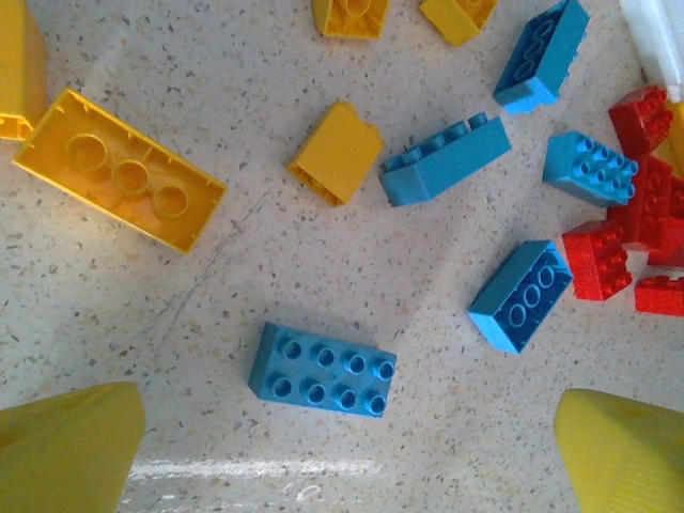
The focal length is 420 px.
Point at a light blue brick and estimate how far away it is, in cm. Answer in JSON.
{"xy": [322, 370], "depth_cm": 18.7}
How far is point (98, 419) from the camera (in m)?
0.079
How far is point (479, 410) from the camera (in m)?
0.251
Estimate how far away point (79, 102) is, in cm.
14.6
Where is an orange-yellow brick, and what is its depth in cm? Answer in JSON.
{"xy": [118, 169], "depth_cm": 15.1}
